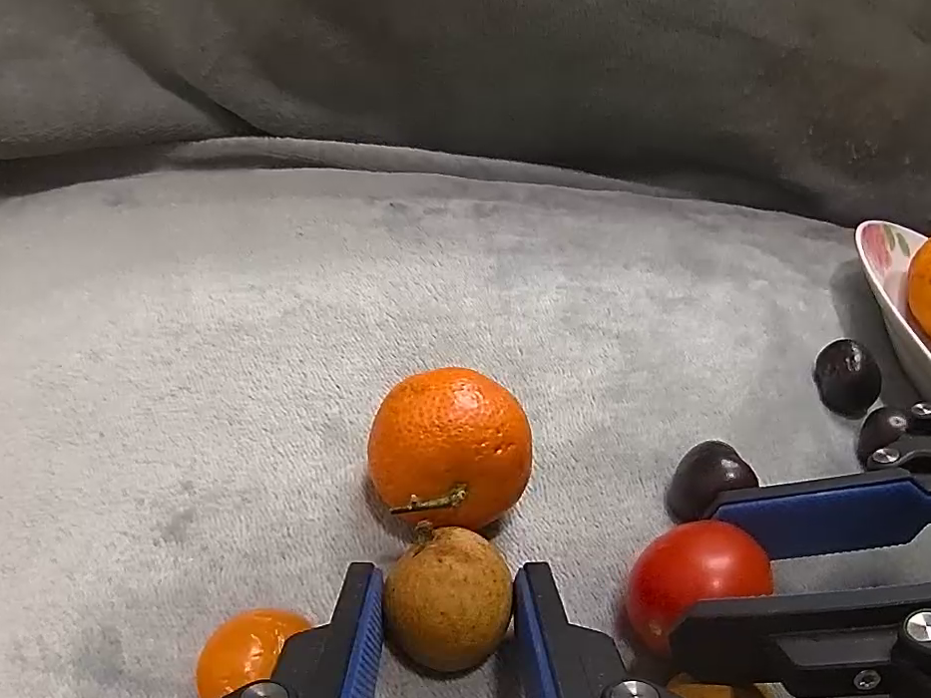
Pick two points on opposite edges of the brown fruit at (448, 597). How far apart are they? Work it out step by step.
Physical size ≈ 3.0 cm
Endpoints: (448, 528), (448, 675)
Size in pixels = 675 − 528 = 147 px
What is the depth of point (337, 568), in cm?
13.0
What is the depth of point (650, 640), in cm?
11.8
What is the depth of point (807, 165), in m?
0.278
